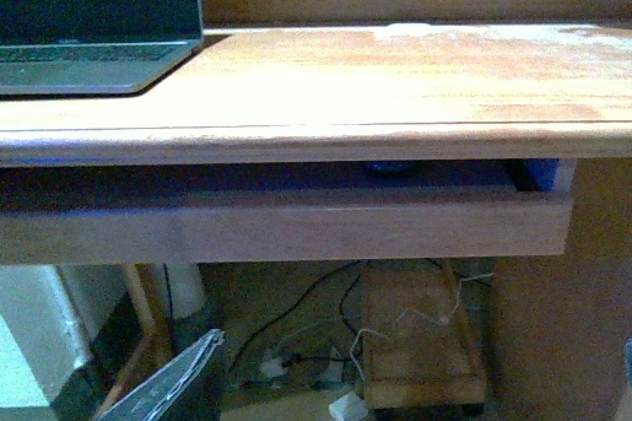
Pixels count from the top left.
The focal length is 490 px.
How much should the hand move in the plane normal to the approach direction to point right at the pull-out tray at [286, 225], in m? 0.081 left / 0.102 down
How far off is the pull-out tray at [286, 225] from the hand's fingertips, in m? 0.276
